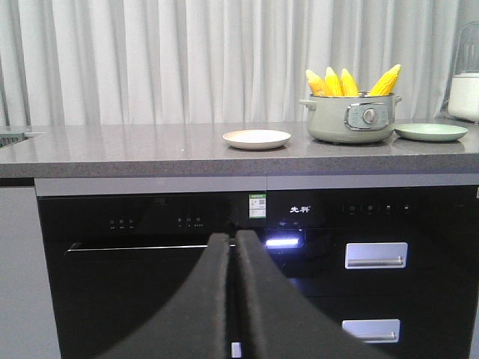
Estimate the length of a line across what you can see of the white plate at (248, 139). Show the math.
Real size ≈ 19.0 cm
Endpoints: (224, 139), (288, 139)
Size in pixels = 288 - 224 = 64 px
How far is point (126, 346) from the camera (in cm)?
6.1
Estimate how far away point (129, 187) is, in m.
0.941
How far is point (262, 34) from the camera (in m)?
1.433
